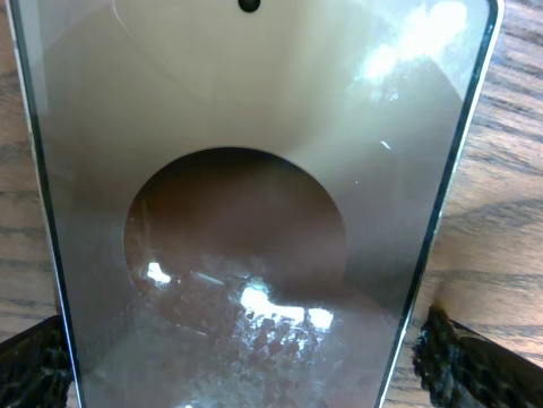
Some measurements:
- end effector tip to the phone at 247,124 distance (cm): 5.5
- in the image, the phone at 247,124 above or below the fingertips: above
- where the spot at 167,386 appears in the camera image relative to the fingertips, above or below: below
